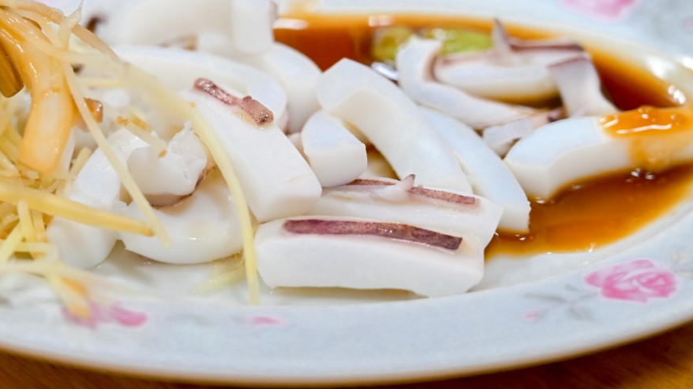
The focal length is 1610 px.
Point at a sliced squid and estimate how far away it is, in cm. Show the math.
Position in the image: (365, 255)
Edge pixels: (255, 248), (482, 265)
Apparent size = √((482 - 255)² + (265 - 248)²) = 228 px
Real size ≈ 4.9 cm
Distance from the camera = focal length · real size / apparent size = 1610 · 4.9 / 228 = 34.6 cm
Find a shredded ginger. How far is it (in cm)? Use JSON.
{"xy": [9, 155], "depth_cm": 37.9}
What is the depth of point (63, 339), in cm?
31.4
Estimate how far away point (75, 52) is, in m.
0.36
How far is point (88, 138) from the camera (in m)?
0.38
